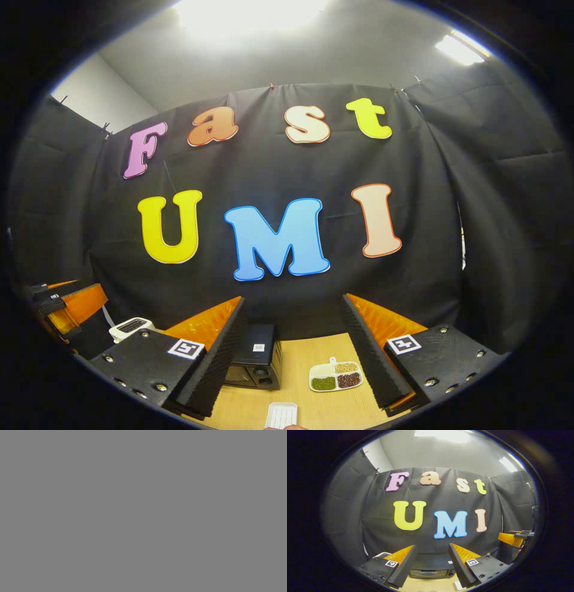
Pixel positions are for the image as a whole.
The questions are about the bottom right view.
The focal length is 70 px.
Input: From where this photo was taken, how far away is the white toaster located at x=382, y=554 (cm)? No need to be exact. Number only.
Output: 41
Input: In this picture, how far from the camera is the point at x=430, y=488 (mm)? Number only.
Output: 768
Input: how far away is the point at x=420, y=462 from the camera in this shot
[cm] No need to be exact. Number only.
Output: 171
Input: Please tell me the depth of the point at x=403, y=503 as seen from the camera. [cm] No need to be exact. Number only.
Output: 72
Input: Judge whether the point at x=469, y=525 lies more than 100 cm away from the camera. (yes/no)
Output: No.
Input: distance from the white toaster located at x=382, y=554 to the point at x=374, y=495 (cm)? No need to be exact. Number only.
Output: 81
